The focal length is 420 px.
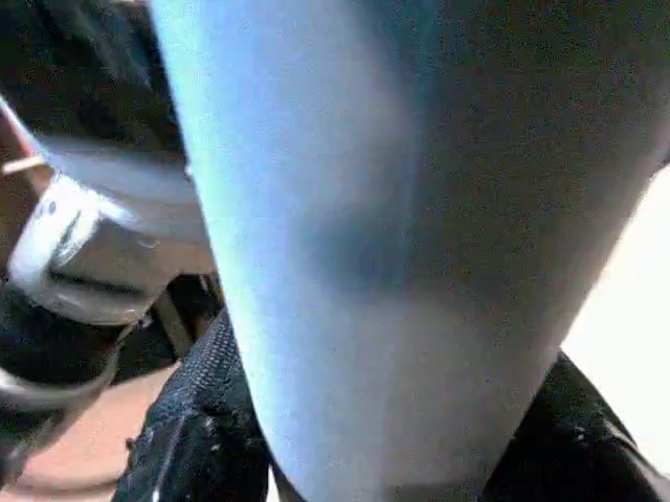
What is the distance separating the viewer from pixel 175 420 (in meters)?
0.069

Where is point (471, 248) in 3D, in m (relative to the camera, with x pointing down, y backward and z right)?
(-0.001, -0.044, 0.014)

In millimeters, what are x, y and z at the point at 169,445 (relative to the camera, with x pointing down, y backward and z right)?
(30, -66, -26)

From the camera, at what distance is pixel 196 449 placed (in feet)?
0.218

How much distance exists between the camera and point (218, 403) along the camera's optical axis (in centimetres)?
7.3

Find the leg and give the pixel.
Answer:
(397, 241)

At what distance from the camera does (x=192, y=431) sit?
68 mm

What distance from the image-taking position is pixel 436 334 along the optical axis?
0.051 meters

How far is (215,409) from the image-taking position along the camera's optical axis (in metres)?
0.072

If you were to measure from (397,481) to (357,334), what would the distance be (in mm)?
37

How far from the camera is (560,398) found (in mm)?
77

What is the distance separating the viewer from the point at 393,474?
0.234 feet

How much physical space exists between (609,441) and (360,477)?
43mm
